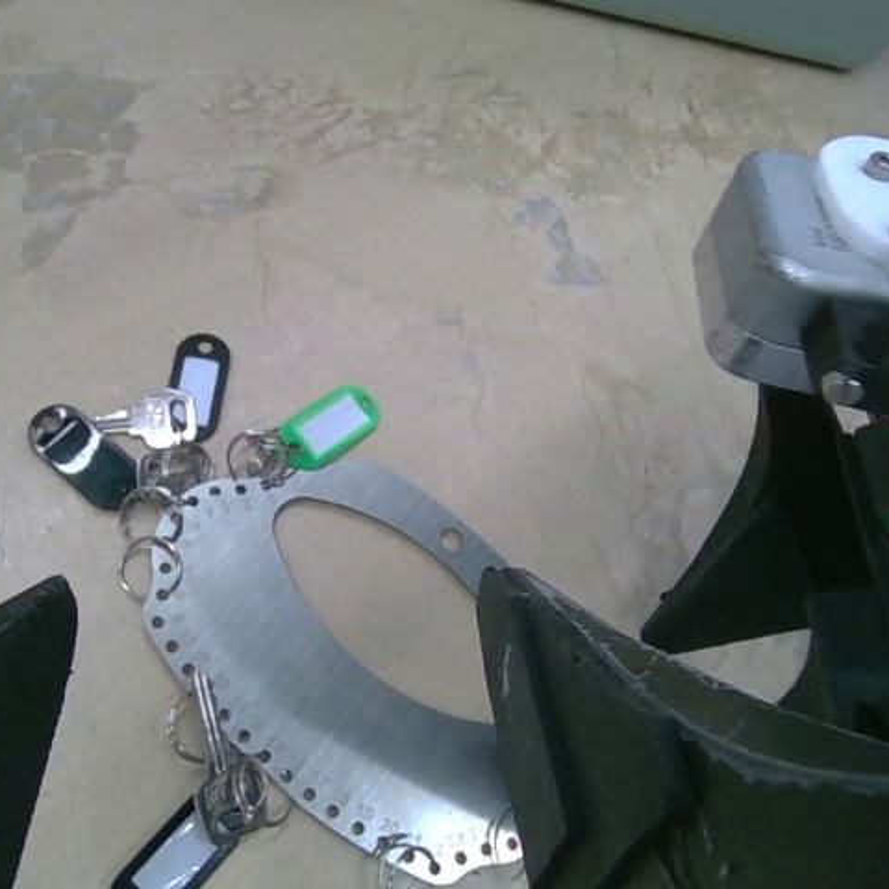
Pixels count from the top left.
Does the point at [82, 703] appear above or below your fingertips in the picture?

In the picture, the point at [82, 703] is below the fingertips.

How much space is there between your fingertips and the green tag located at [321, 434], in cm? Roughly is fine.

Estimated at 17 centimetres.

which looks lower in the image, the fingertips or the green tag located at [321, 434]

In the image, the fingertips appear lower than the green tag located at [321, 434].

